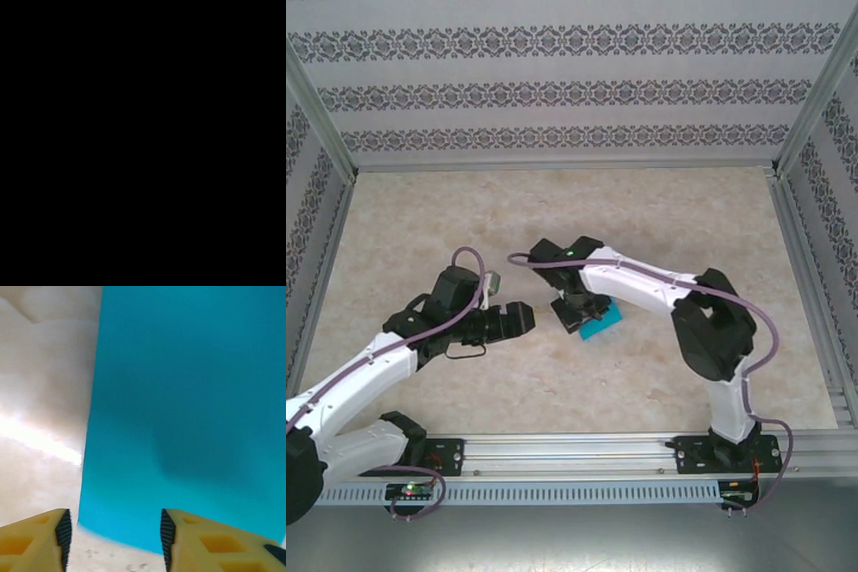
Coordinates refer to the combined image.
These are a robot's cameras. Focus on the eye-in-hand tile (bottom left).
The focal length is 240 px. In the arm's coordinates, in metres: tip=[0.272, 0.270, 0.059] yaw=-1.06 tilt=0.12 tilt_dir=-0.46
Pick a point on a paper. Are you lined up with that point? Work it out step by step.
Paper: at (192, 405)
Where the gripper would land: (107, 460)
Offset right in the picture: about 0.048 m
Offset up in the picture: about 0.033 m
Picture right, in the arm's axes = (cos(yaw), sin(yaw)) = (cos(-1.06), sin(-1.06)) = (0.489, -0.872)
Picture up, in the arm's axes = (-sin(yaw), cos(yaw)) = (0.872, 0.489)
Move = offset right * picture right + offset up * picture up = 0.048 * (0.489, -0.872) + 0.033 * (0.872, 0.489) = (0.052, -0.026) m
New position = tip + move = (0.272, 0.270) + (0.052, -0.026) = (0.324, 0.244) m
Length of the move = sqrt(0.052^2 + (-0.026)^2) = 0.058 m
Lined up (within 0.02 m)? 0.058 >= 0.02, so no
